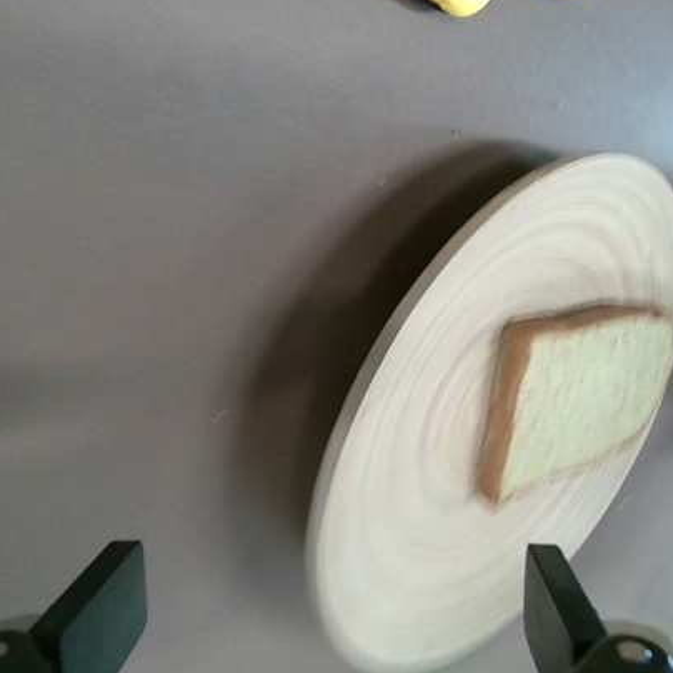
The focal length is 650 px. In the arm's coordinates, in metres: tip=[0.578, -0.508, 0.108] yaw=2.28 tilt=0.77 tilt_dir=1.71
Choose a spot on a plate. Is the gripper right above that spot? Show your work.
Plate: at (420, 548)
Where the gripper would land: (160, 405)
Error right in the picture ~ 0.116 m
Error up in the picture ~ -0.135 m
Picture right, in the arm's axes = (cos(yaw), sin(yaw)) = (cos(2.28), sin(2.28)) = (-0.651, 0.759)
Picture up, in the arm's axes = (-sin(yaw), cos(yaw)) = (-0.759, -0.651)
Move = error right * picture right + error up * picture up = 0.116 * (-0.651, 0.759) + (-0.135) * (-0.759, -0.651) = (0.027, 0.176) m
Goal = tip + move = (0.578, -0.508) + (0.027, 0.176) = (0.605, -0.332) m
Length of the move = sqrt(0.027**2 + 0.176**2) = 0.178 m
Lined up (within 0.02 m)? 0.178 >= 0.02, so no
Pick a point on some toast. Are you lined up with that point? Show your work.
Toast: at (578, 398)
Where the gripper would land: (160, 405)
Error right in the picture ~ 0.223 m
Error up in the picture ~ -0.074 m
Picture right, in the arm's axes = (cos(yaw), sin(yaw)) = (cos(2.28), sin(2.28)) = (-0.651, 0.759)
Picture up, in the arm's axes = (-sin(yaw), cos(yaw)) = (-0.759, -0.651)
Move = error right * picture right + error up * picture up = 0.223 * (-0.651, 0.759) + (-0.074) * (-0.759, -0.651) = (-0.089, 0.217) m
Goal = tip + move = (0.578, -0.508) + (-0.089, 0.217) = (0.489, -0.291) m
Length of the move = sqrt((-0.089)**2 + 0.217**2) = 0.235 m
Lined up (within 0.02 m)? 0.235 >= 0.02, so no
